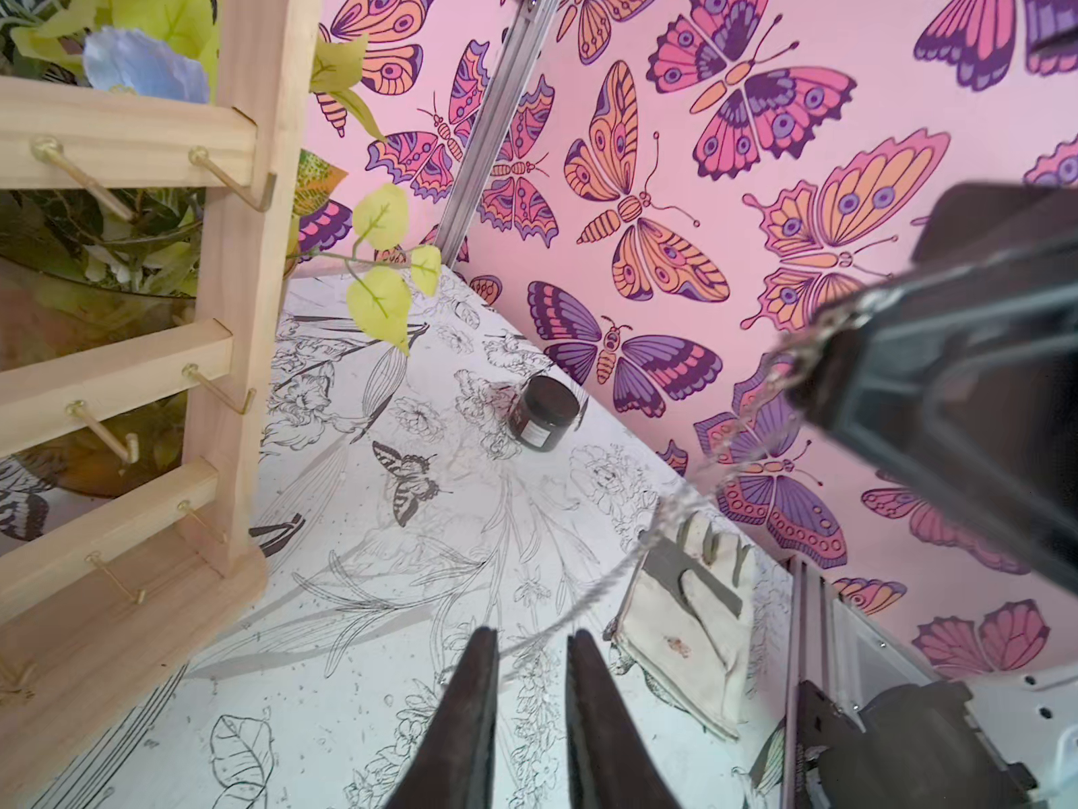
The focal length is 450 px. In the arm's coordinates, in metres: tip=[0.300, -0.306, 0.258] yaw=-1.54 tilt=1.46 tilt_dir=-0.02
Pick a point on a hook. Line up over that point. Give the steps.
Hook: at (46, 147)
Spot straight below the gripper: (536, 653)
Gap right in the image ≈ -0.149 m
Gap up in the image ≈ 0.081 m
Image right, in the arm's axes = (cos(yaw), sin(yaw)) = (cos(-1.54), sin(-1.54)) = (0.031, -1.000)
Image up, in the arm's axes = (-sin(yaw), cos(yaw)) = (1.000, 0.031)
Move = gap right × image right + gap up × image up = -0.149 × (0.031, -1.000) + 0.081 × (1.000, 0.031) = (0.076, 0.152) m
Target = tip + move = (0.300, -0.306) + (0.076, 0.152) = (0.376, -0.154) m
Distance to move = √(0.076² + 0.152²) = 0.170 m
Lined up already (within 0.02 m)? 0.170 ≥ 0.02, so no
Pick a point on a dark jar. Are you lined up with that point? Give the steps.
Dark jar: at (545, 408)
Spot straight below the gripper: (536, 653)
Gap right in the image ≈ 0.103 m
Gap up in the image ≈ 0.382 m
Image right, in the arm's axes = (cos(yaw), sin(yaw)) = (cos(-1.54), sin(-1.54)) = (0.031, -1.000)
Image up, in the arm's axes = (-sin(yaw), cos(yaw)) = (1.000, 0.031)
Move = gap right × image right + gap up × image up = 0.103 × (0.031, -1.000) + 0.382 × (1.000, 0.031) = (0.385, -0.091) m
Target = tip + move = (0.300, -0.306) + (0.385, -0.091) = (0.685, -0.397) m
Distance to move = √(0.385² + (-0.091)²) = 0.396 m
Lined up (within 0.02 m)? 0.396 ≥ 0.02, so no
